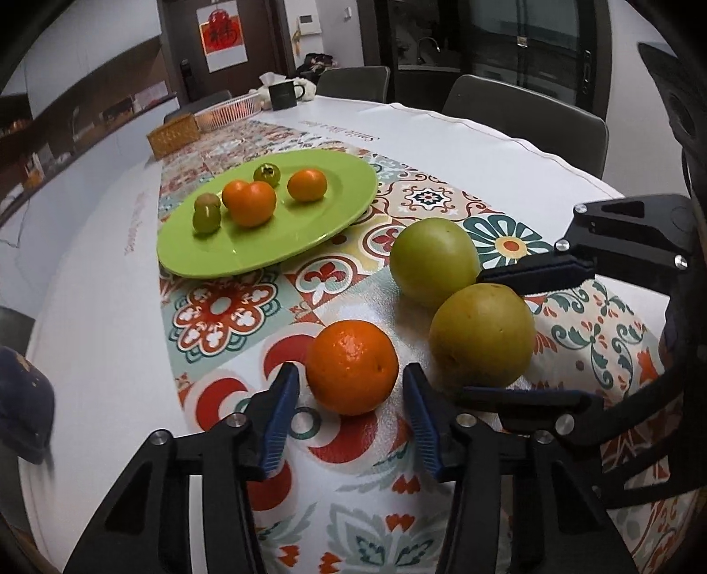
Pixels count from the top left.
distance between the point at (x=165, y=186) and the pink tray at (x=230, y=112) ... 47 cm.
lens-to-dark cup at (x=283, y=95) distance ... 66 cm.
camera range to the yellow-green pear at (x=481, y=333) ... 9 cm.
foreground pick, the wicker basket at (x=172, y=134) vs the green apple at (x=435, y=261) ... The green apple.
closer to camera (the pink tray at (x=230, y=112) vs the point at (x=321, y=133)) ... The point at (x=321, y=133).
